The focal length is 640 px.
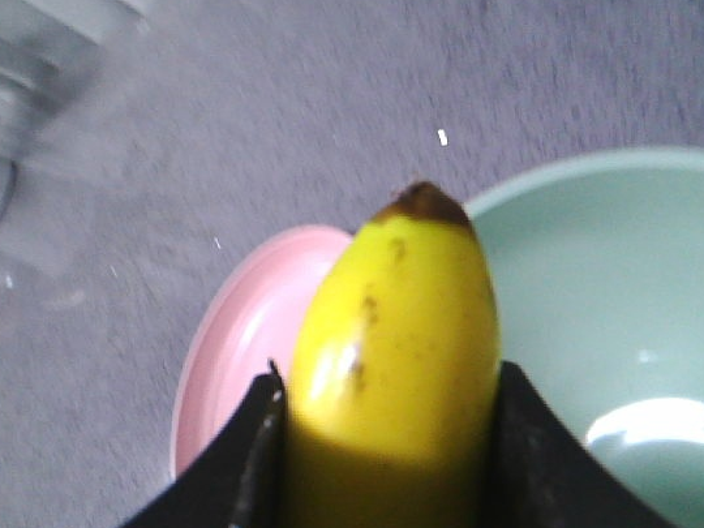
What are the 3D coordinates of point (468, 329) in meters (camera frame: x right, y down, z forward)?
(0.019, 0.011, 0.104)

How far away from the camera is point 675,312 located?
21.3 cm

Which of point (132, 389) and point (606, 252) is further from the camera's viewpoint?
point (132, 389)

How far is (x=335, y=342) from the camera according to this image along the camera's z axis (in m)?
0.103

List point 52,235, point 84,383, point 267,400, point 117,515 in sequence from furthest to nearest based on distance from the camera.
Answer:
point 52,235 > point 84,383 > point 117,515 > point 267,400

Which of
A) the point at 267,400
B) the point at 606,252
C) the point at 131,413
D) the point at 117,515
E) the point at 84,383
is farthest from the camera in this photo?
the point at 84,383

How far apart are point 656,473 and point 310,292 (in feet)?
0.747

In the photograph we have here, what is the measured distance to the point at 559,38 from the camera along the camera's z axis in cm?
34.1

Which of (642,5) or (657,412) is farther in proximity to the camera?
(642,5)

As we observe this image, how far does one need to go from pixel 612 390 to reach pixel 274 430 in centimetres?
18.7

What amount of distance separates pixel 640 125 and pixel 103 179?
2.130 ft

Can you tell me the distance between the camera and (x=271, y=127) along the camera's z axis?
53.1 centimetres

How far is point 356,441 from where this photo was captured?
97 mm

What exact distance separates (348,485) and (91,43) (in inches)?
41.48

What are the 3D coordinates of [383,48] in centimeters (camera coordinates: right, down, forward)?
(2.3, -15.5, 45.5)

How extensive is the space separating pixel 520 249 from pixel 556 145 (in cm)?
12.4

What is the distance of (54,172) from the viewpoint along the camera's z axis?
0.935 m

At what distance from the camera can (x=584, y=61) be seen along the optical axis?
0.325 metres

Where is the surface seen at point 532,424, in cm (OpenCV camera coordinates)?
(2.7, 2.4, 9.7)

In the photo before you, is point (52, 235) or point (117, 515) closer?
point (117, 515)

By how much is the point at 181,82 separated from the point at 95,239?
0.199 m

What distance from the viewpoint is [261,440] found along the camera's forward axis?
8.7 centimetres

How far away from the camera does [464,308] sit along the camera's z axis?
104 mm
